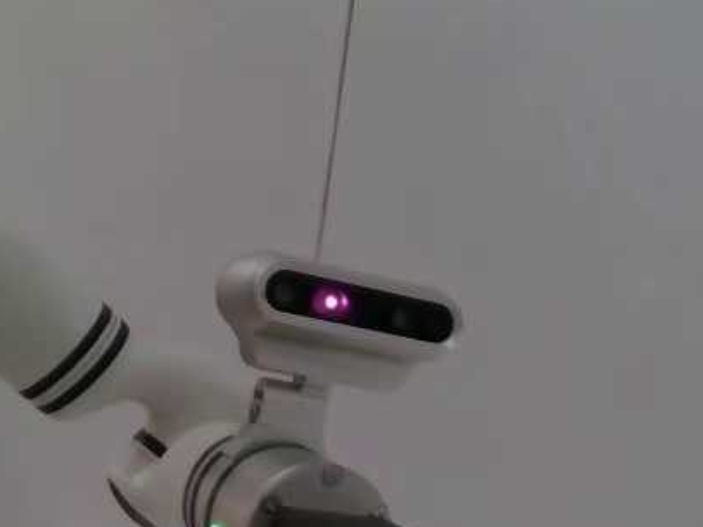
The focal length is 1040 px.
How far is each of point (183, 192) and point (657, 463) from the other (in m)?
0.428

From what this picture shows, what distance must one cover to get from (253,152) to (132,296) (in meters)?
0.140

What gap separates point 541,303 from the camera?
0.818 metres

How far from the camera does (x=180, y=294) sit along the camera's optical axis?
779mm

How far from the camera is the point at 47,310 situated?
423 mm

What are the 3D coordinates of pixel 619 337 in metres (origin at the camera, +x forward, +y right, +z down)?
(0.829, 0.211, 0.059)

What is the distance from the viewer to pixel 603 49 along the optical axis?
0.812 metres

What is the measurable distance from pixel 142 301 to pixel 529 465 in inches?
12.80

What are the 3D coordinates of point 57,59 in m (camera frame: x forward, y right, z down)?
(0.763, -0.214, -0.148)

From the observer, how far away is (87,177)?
0.769m

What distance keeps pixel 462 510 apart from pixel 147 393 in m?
0.423

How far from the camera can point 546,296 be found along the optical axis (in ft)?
2.687

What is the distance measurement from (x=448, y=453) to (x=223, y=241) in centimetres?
23.9

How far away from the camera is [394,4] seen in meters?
0.786

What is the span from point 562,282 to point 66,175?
386 millimetres

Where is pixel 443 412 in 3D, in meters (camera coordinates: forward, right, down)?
(0.810, 0.071, 0.115)

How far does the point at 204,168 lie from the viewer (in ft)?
2.553

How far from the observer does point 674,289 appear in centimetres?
83.5
